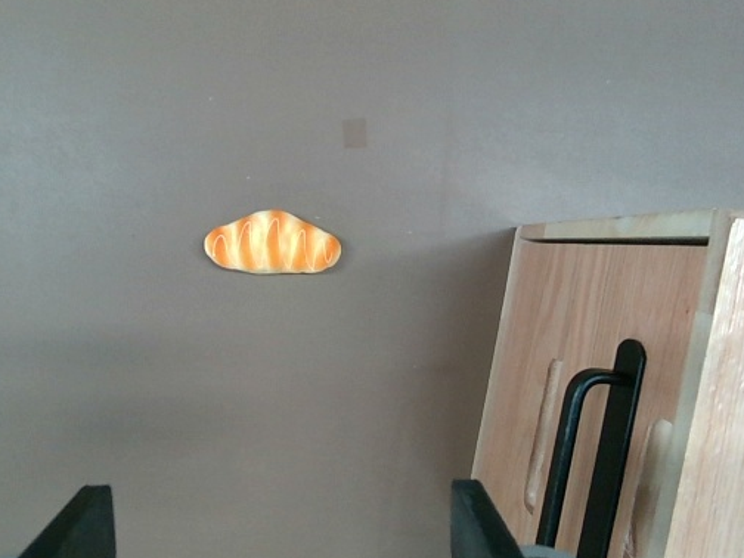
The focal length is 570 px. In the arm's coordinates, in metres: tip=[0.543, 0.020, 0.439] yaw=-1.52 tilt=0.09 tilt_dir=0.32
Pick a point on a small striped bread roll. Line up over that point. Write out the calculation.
Small striped bread roll: at (266, 242)
Spot straight below the gripper: (318, 299)
Offset right in the picture ~ -0.049 m
Offset up in the picture ~ 0.060 m
Picture right, in the arm's axes = (cos(yaw), sin(yaw)) = (cos(-1.52), sin(-1.52)) = (0.051, -0.999)
Picture up, in the arm's axes = (-sin(yaw), cos(yaw)) = (0.999, 0.051)
Move = offset right * picture right + offset up * picture up = -0.049 * (0.051, -0.999) + 0.060 * (0.999, 0.051) = (0.057, 0.052) m
Goal = tip + move = (0.543, 0.020) + (0.057, 0.052) = (0.600, 0.072) m
Length of the move = sqrt(0.057**2 + 0.052**2) = 0.077 m
Lined up before the move (within 0.02 m)? 0.077 >= 0.02, so no
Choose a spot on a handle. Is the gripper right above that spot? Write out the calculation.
Handle: at (623, 380)
Spot straight below the gripper: (318, 299)
Offset right in the picture ~ 0.185 m
Offset up in the picture ~ -0.021 m
Picture right, in the arm's axes = (cos(yaw), sin(yaw)) = (cos(-1.52), sin(-1.52)) = (0.051, -0.999)
Picture up, in the arm's axes = (-sin(yaw), cos(yaw)) = (0.999, 0.051)
Move = offset right * picture right + offset up * picture up = 0.185 * (0.051, -0.999) + (-0.021) * (0.999, 0.051) = (-0.012, -0.186) m
Goal = tip + move = (0.543, 0.020) + (-0.012, -0.186) = (0.531, -0.166) m
Length of the move = sqrt((-0.012)**2 + (-0.186)**2) = 0.186 m
Lined up (within 0.02 m)? 0.186 >= 0.02, so no
